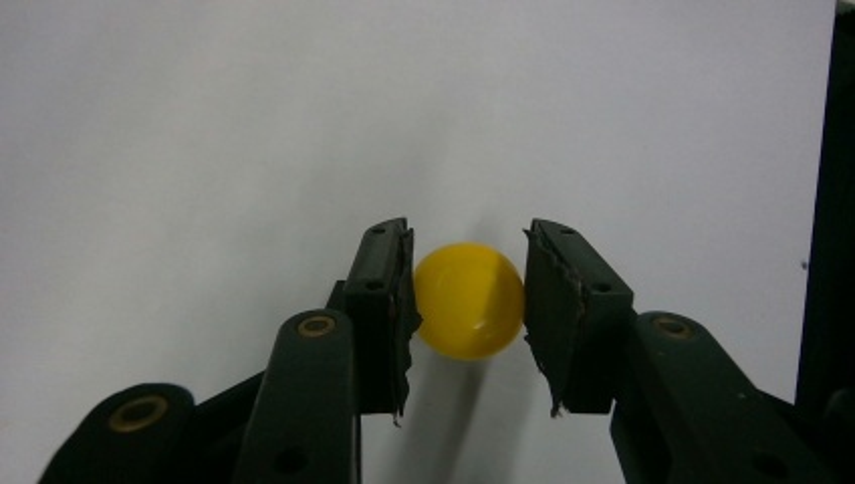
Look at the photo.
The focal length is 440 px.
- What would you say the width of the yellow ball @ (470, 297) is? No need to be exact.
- 0.02 m
